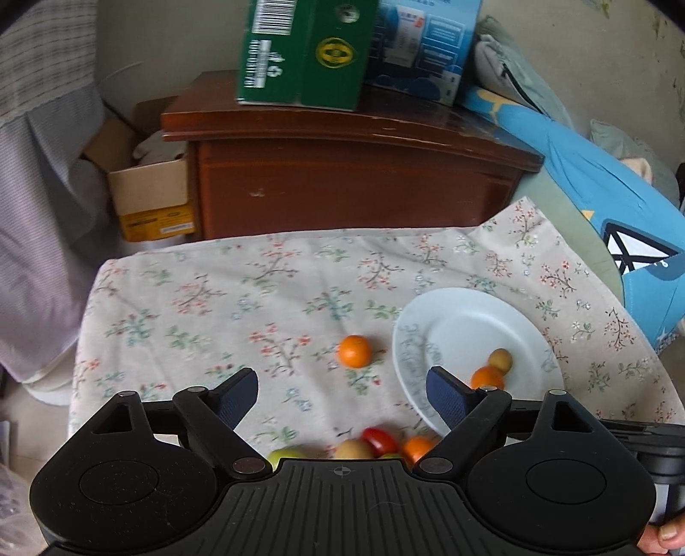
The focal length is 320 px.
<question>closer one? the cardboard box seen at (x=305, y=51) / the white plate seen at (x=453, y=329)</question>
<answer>That would be the cardboard box.</answer>
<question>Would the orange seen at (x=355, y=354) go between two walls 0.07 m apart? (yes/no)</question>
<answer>Yes.</answer>
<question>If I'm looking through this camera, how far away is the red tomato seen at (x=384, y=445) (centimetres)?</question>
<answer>It's 21.9 cm away.</answer>
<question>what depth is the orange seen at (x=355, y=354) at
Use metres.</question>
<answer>The camera is 0.271 m from the orange seen at (x=355, y=354).</answer>
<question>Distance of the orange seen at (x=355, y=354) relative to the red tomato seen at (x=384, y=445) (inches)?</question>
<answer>Around 3.3 in, point to point.</answer>
